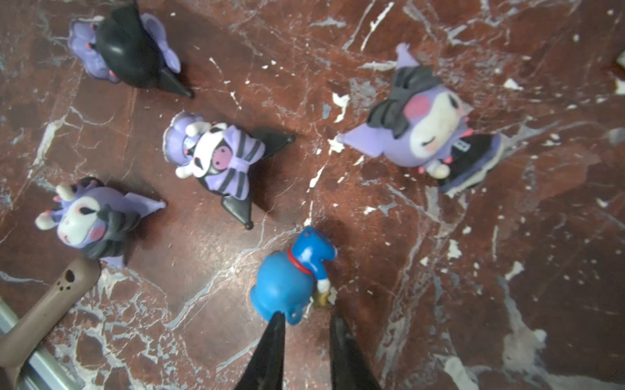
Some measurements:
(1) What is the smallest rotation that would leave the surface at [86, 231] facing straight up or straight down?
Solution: 46 degrees.
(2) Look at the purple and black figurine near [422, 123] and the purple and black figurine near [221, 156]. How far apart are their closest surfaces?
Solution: 2.6cm.
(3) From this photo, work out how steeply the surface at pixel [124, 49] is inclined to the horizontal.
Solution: 34 degrees.
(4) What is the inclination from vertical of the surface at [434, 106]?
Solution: 84 degrees.
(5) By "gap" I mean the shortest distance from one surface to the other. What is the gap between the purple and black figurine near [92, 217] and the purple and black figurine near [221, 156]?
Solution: 2.7cm.
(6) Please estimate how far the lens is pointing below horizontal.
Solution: 80 degrees.
